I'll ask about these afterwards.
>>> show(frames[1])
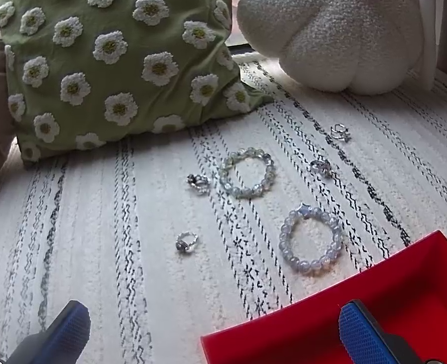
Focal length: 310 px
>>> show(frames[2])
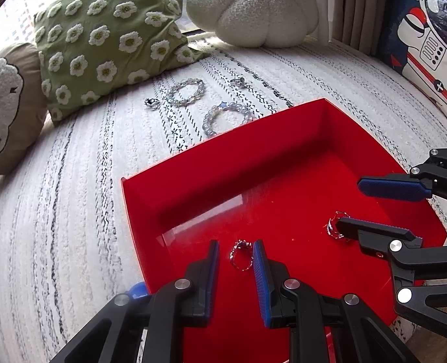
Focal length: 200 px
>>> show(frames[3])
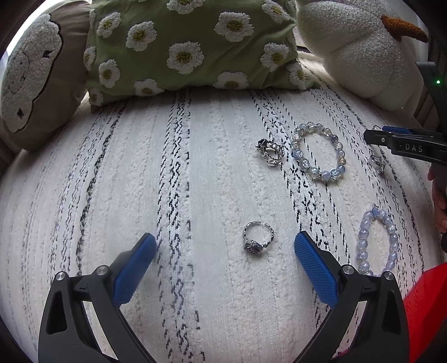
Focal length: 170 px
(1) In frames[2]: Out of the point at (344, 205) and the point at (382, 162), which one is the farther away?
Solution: the point at (344, 205)
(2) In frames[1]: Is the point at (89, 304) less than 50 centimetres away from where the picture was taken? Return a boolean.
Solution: true
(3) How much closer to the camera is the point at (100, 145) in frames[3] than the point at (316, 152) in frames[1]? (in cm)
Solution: 19.6 centimetres
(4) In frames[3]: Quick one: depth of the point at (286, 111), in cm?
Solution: about 19.2 centimetres
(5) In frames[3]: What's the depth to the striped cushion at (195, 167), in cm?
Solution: about 15.1 centimetres
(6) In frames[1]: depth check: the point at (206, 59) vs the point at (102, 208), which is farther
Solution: the point at (206, 59)
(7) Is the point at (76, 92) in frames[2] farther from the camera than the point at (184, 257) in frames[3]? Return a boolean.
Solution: true
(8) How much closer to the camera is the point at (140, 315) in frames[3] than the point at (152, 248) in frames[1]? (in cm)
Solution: 20.4 centimetres
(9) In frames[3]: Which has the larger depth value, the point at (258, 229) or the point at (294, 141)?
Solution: the point at (294, 141)
